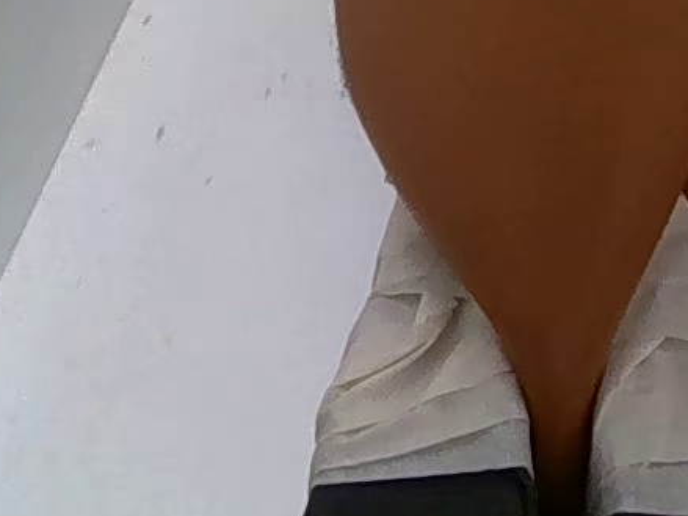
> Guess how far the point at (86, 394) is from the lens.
25.5 cm
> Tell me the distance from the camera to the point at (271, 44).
28.8 cm
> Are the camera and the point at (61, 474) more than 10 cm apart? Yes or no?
yes
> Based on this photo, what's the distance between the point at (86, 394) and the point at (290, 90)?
9.7 cm
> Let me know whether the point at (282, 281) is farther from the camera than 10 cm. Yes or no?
yes
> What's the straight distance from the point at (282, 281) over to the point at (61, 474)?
6.8 cm
